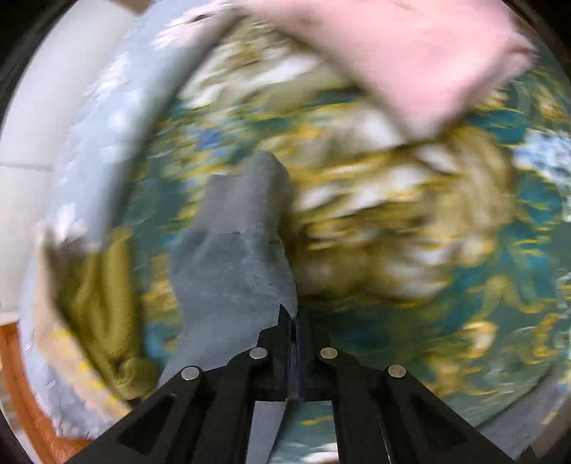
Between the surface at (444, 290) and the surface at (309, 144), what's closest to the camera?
The surface at (444, 290)
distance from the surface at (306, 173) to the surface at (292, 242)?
Around 5 centimetres
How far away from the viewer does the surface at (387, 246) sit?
Around 14 centimetres
